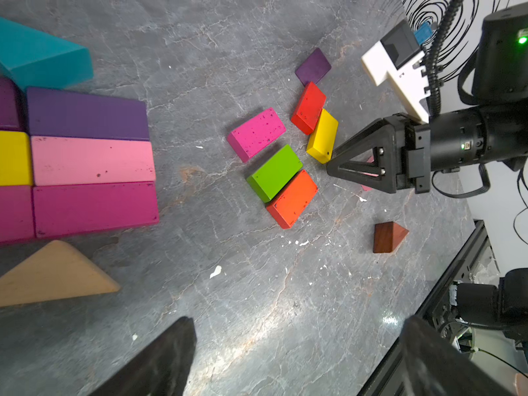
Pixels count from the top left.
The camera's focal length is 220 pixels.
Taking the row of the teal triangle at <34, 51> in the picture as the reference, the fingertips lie below it.
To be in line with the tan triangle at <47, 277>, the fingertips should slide 5 inches to the left.
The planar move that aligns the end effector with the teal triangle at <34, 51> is 6 inches to the left and 4 inches up.
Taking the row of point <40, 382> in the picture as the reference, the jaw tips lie above it.
